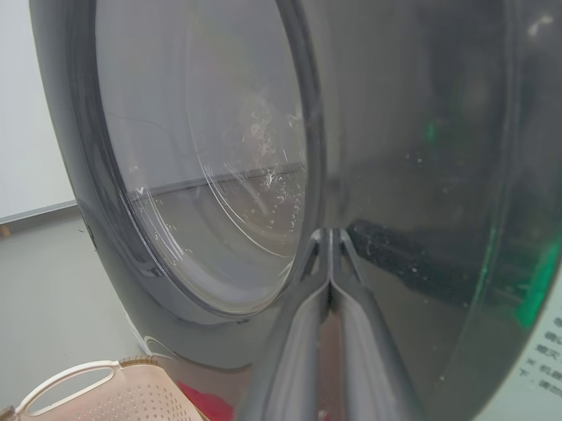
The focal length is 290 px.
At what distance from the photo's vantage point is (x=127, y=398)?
0.428 metres

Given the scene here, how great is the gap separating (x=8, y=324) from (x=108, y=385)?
0.515 meters

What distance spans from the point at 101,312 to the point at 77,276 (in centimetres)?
23.4

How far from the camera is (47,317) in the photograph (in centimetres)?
76.2

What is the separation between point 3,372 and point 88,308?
0.720 ft

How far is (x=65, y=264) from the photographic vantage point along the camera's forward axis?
3.194ft

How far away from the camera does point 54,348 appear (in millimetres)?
662

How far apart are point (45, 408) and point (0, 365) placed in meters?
0.355

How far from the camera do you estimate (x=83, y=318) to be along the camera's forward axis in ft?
2.486

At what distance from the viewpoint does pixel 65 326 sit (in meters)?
0.731

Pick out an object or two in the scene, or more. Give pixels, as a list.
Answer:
- washing machine door [443,146]

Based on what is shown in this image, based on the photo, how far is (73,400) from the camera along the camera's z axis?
0.409 meters

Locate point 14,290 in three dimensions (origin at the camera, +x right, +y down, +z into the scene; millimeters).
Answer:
(-755, 228, 869)

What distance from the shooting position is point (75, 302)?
0.824m

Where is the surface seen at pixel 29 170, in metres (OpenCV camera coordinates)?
(-0.708, -0.111, 0.896)
